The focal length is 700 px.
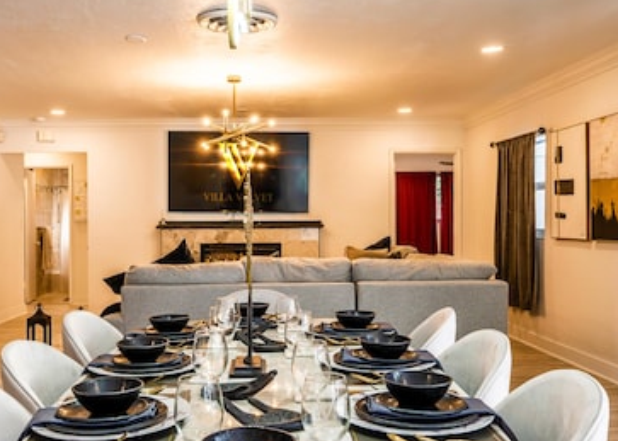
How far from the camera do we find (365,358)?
227 centimetres

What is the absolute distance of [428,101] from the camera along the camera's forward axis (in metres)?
7.65

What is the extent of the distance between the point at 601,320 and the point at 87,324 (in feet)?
13.6

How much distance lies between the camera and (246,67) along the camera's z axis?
5515mm

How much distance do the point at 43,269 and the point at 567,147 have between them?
7.85 meters

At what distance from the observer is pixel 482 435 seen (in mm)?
1579

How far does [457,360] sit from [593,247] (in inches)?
140

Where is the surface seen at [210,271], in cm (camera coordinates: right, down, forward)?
(-71, 36, 495)

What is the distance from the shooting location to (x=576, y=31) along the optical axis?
15.4 feet

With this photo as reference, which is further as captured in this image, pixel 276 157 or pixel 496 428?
pixel 276 157

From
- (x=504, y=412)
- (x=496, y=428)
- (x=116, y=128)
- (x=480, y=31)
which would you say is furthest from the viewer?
(x=116, y=128)

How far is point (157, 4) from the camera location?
149 inches

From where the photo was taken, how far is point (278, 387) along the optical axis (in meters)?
1.90

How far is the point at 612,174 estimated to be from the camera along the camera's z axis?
533cm

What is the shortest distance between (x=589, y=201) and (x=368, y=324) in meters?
3.50

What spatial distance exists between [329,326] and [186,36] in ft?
8.16

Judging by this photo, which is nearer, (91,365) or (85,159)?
(91,365)

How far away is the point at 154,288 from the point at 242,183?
11.9 ft

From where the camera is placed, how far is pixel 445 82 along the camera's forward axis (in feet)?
21.3

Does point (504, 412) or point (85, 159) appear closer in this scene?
point (504, 412)

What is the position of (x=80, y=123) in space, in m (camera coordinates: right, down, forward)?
(-2.89, -1.23, 8.50)

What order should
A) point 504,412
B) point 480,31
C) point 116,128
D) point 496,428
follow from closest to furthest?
point 496,428, point 504,412, point 480,31, point 116,128

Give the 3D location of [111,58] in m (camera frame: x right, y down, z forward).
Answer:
(-1.50, -1.23, 5.08)
